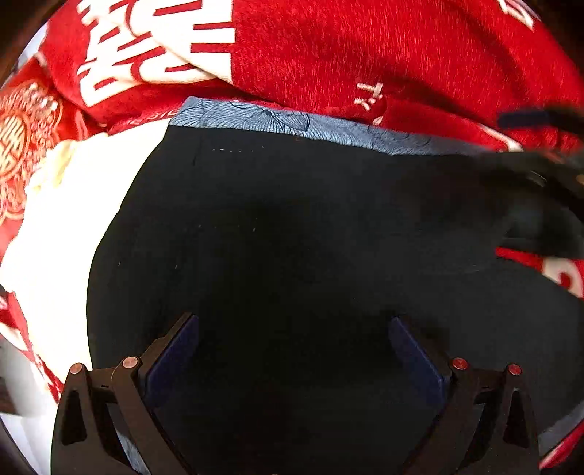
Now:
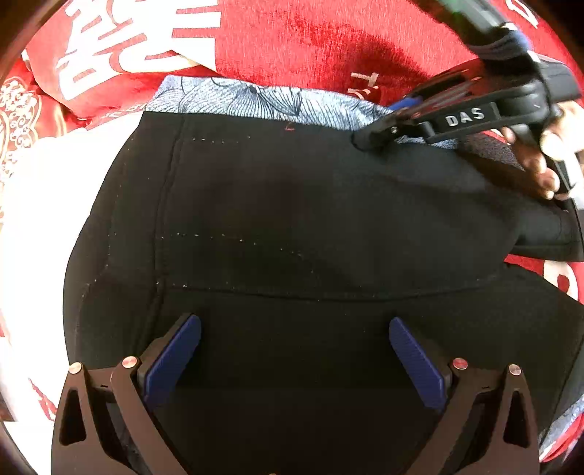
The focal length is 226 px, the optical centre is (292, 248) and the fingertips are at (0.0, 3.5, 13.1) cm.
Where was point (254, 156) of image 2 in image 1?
[266, 162]
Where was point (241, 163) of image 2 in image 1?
[255, 168]
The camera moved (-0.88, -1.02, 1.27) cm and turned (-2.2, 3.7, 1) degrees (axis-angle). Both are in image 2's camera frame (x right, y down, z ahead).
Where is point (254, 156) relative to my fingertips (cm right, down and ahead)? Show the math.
Match in image 1: (266, 162)
Lens distortion: small
Without the rotation = (266, 162) rotated by (2.2, -3.7, -1) degrees = (249, 152)
Disparity in x = 249 − 254 = -5 px, too small to triangulate
Estimated depth ≈ 14.0 cm
Right of the camera ≈ -2.6 cm
Down from the camera ≈ -6.1 cm
Offset = (right, down, depth) − fingertips = (-2.6, -6.1, 14.0) − (0.0, 3.5, 13.1) = (-2.6, -9.6, 0.9) cm
Between the fingers? no
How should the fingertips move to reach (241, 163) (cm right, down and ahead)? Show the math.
Match in image 1: (255, 168)
Lens distortion: small
Without the rotation = (255, 168) rotated by (2.2, -3.7, -1) degrees = (238, 158)
Disparity in y = 158 − 163 = -5 px, too small to triangulate
Estimated depth ≈ 13.7 cm
Right of the camera ≈ -3.3 cm
Down from the camera ≈ -5.5 cm
Offset = (right, down, depth) − fingertips = (-3.3, -5.5, 13.7) − (0.0, 3.5, 13.1) = (-3.3, -9.0, 0.6) cm
Between the fingers? no
